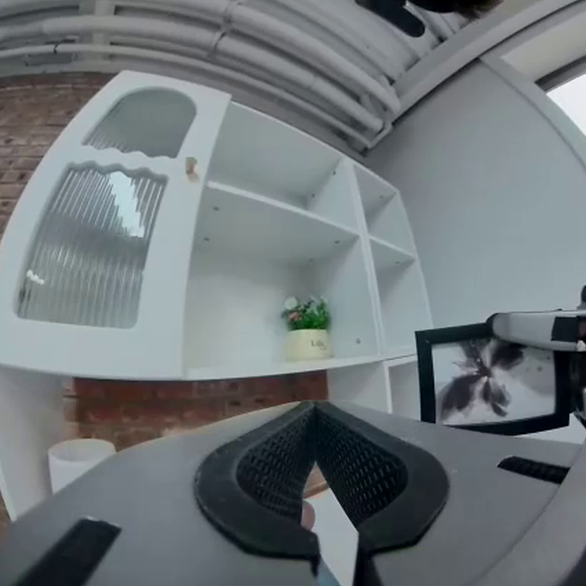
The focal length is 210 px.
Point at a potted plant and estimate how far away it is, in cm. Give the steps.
Pixel: (308, 319)
Endpoints: (289, 329), (329, 327)
Span in the image = sqrt((329 - 289)**2 + (329 - 327)**2) = 40 px
True span ~ 11.1 cm
Distance from the camera = focal length * true span / span in the image = 210 * 11.1 / 40 = 58.3 cm
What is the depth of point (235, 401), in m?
0.54
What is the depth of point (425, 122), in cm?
95.4
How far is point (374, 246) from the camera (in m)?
0.59
